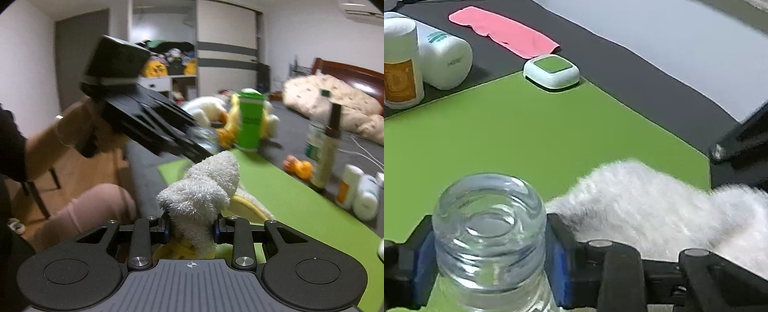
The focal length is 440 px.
### Find the depth of the spot at (625, 111). I need it in inches. Answer in JSON.
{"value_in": 18.5}

### Seen from the camera, which is farther off, the spot at (453, 248) or the spot at (426, 21)? Answer in JSON.
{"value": "spot at (426, 21)"}

### How far is the spot at (533, 165) from the spot at (625, 111)? I need it in inches. Answer in JSON.
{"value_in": 5.4}

### What's the depth of the spot at (533, 165) in this frame? I need it in inches. Answer in JSON.
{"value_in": 15.0}

### Distance of the spot at (560, 74) from the lens? I need it in inches. Answer in JSON.
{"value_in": 18.5}

### distance from camera to the spot at (604, 19)? I need it in inches. Answer in JSON.
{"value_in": 24.6}

